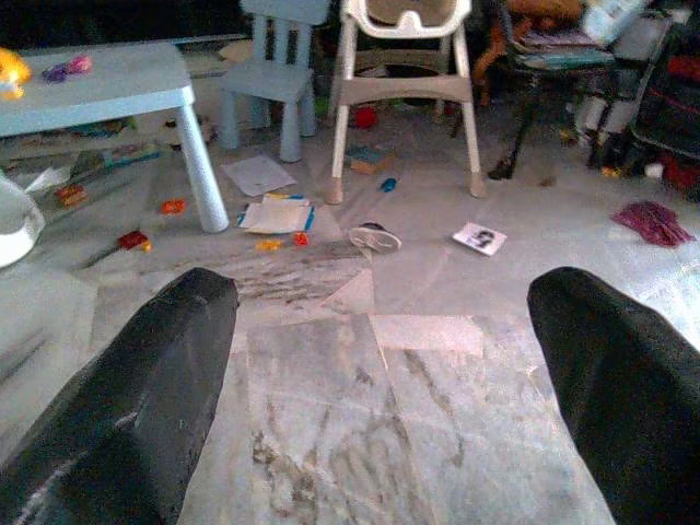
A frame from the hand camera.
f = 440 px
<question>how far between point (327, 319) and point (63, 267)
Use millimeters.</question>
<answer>Close to 768 millimeters.</answer>
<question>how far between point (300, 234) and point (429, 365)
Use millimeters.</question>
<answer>Close to 574 millimeters.</answer>
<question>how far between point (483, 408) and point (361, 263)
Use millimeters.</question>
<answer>Close to 509 millimeters.</answer>
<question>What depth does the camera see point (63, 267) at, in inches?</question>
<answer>It's roughly 48.3 inches from the lens.</answer>
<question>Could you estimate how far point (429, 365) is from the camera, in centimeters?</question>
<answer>Somewhere near 98.6 centimeters.</answer>
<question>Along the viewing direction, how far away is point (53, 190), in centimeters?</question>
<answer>About 152.2 centimeters from the camera.</answer>
